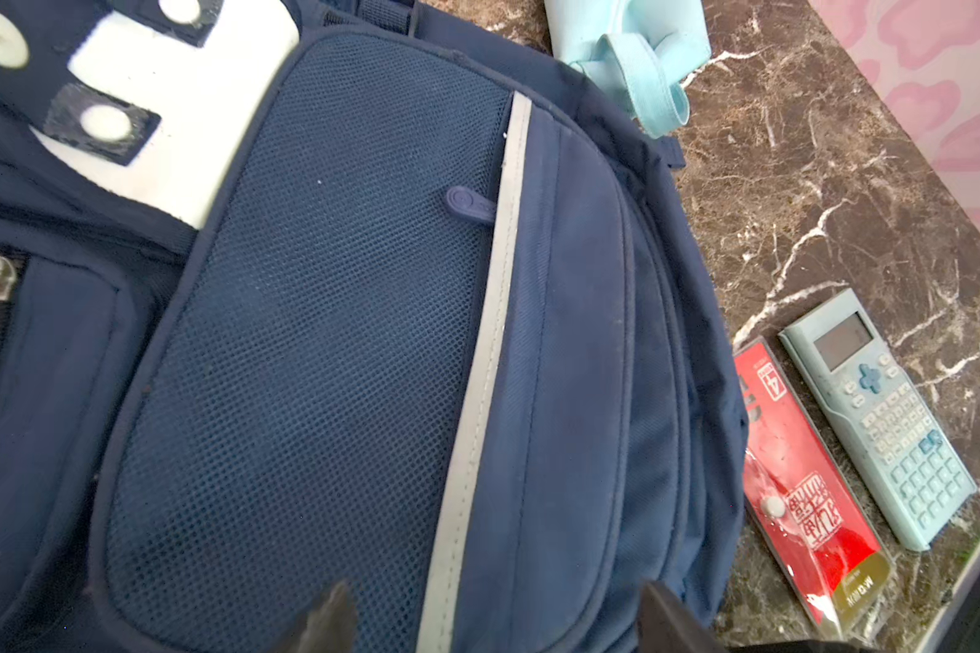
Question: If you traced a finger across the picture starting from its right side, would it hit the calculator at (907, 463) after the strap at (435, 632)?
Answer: no

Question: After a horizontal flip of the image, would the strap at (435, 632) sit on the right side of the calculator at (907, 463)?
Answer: yes

